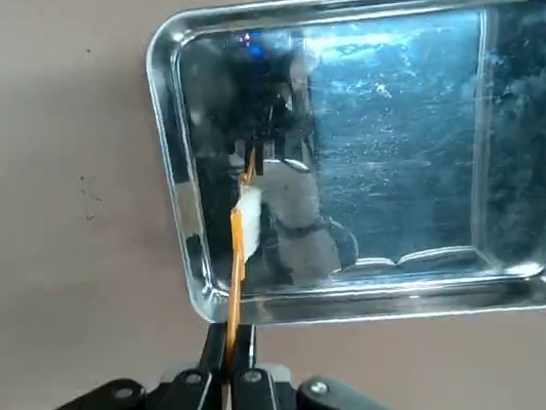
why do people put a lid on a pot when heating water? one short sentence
A lid traps heat and steam, so the water boils faster.

How much distance lies between the spot at 236,260 and the spot at pixel 336,78, point to point? In cm, please. Round it. Leave out the unit.
13

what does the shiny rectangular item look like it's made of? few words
Shiny metal, likely stainless steel

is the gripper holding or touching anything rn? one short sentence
Its jaws have orange strips on them, and a small white piece is up at their tips.

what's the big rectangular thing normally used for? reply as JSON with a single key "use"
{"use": "holding or carrying food or other items"}

am i right that the tray at 174,159 is further from camera than the spot at 236,260
(yes/no)
yes

